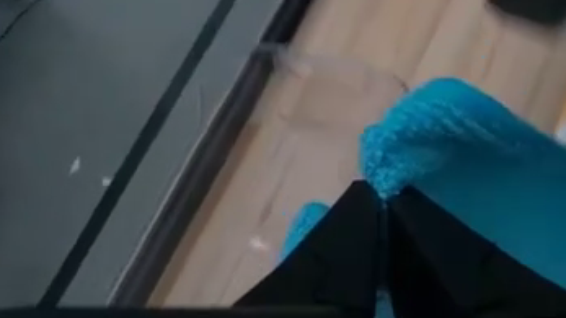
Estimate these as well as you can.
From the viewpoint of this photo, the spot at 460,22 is 0.415 m away.
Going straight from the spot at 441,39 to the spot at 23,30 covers 2.343 m.
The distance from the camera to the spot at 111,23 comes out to 2.096 m.
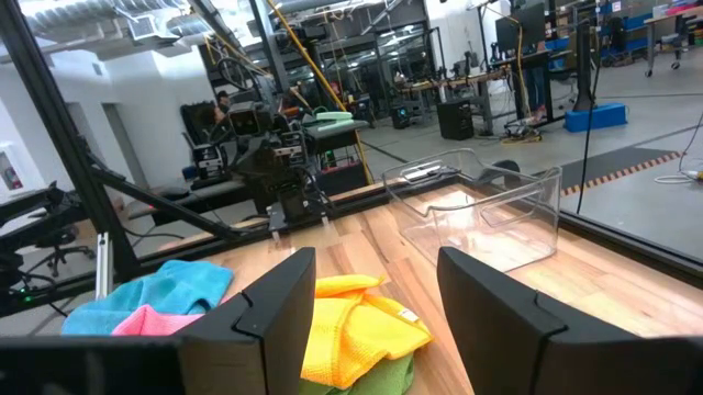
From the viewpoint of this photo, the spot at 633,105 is 4.194 m away.
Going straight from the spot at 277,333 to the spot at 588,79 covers 4.700 m.
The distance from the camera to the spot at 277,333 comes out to 0.066 m.
